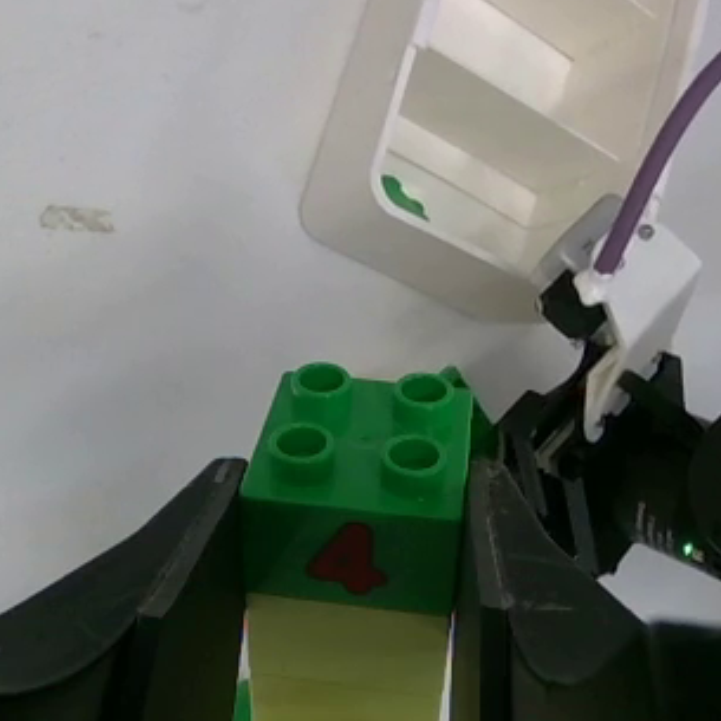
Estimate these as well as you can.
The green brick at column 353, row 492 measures 1.2 inches across.
